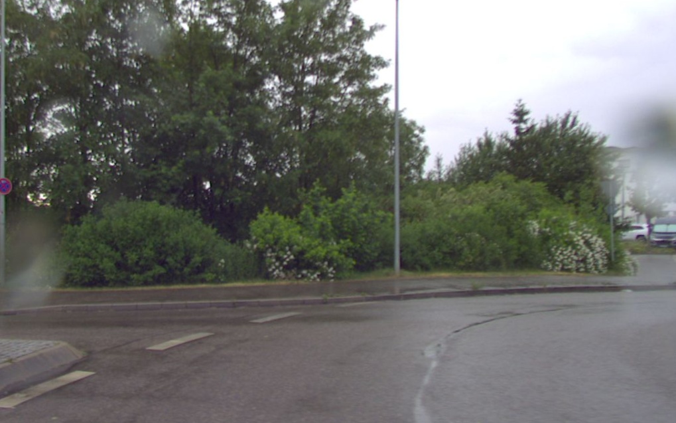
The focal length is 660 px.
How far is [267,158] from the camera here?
21.8 m

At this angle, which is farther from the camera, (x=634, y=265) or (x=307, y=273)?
(x=634, y=265)

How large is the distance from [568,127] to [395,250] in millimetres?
22000

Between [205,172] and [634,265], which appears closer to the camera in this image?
[205,172]

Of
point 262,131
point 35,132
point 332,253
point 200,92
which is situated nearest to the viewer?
point 332,253

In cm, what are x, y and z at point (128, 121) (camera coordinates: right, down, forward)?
(-701, -296, 2144)

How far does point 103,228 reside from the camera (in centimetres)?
1635

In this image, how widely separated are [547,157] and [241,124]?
21048 millimetres

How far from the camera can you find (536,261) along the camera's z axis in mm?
23930

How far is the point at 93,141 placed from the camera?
61.1 feet

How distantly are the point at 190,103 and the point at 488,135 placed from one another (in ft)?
68.2

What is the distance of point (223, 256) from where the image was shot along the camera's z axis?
17.5 metres

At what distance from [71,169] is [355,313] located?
414 inches

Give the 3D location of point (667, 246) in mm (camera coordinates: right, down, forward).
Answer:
(21755, 2287, 49631)

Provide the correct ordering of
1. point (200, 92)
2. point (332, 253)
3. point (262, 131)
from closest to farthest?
point (332, 253), point (200, 92), point (262, 131)

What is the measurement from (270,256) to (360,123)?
7712mm

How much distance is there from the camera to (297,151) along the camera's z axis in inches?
834

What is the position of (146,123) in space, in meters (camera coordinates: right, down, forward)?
(-6.02, -2.73, 20.26)

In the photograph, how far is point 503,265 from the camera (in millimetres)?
22304

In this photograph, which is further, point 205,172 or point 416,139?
point 416,139

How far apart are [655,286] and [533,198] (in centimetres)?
1235

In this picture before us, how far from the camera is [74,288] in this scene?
51.7 ft

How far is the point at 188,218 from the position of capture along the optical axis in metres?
17.6
